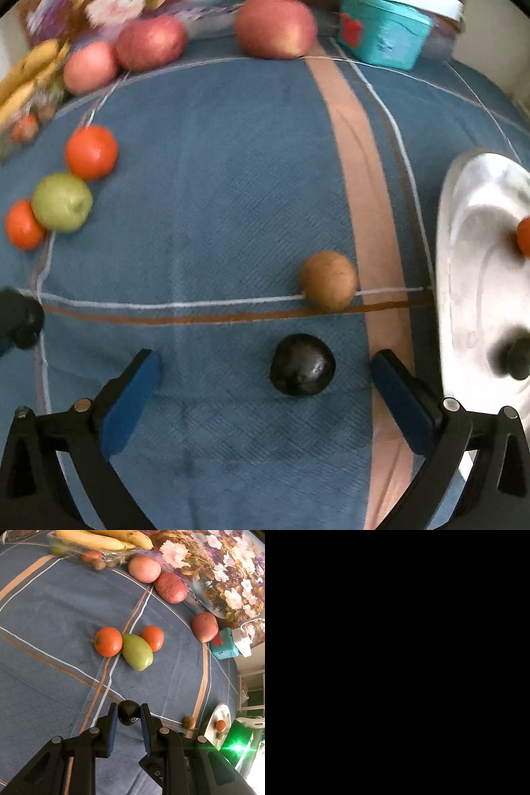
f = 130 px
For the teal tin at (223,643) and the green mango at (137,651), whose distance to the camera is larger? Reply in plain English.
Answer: The teal tin is the farther one.
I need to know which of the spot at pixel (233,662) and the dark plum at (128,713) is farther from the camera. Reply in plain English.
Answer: The spot at pixel (233,662) is farther.
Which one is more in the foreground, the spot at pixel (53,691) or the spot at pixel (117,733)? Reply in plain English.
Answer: Going with the spot at pixel (53,691).
